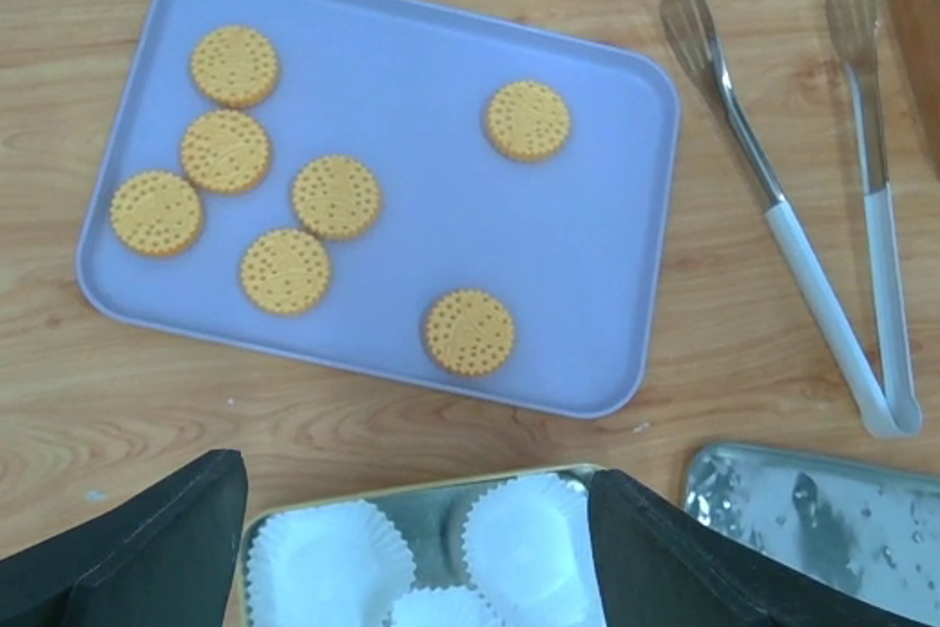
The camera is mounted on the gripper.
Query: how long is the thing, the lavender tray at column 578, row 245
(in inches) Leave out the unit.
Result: 12.3
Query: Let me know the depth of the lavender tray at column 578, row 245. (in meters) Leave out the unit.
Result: 0.443
